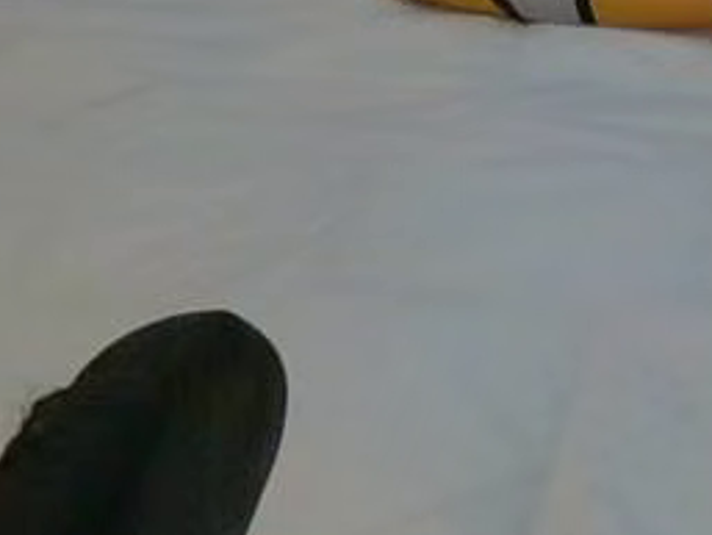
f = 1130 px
Query: For my depth test, please say which of the spot at column 353, row 131 and the spot at column 378, row 489 is the farther object.
Result: The spot at column 353, row 131
Query: How far is the spot at column 319, row 26 away from the spot at column 353, row 131?
Result: 3.0 inches
Query: Please tell me the depth of the spot at column 585, row 261 as seen from the camera.
Result: 14.0 inches
Query: How much distance separates the camera from the spot at column 259, row 225?
Result: 15.7 inches
Query: Between the spot at column 624, row 381 and the spot at column 619, row 162, what's closest to the camera?
Result: The spot at column 624, row 381
